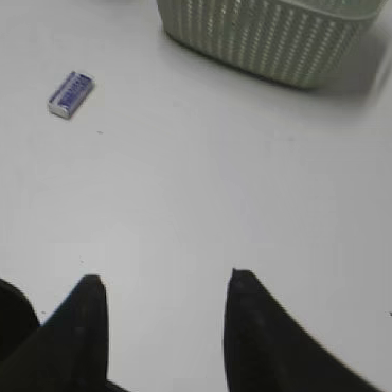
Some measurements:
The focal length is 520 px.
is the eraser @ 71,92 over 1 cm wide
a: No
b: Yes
b
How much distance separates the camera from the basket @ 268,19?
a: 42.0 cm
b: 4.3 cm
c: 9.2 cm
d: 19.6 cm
a
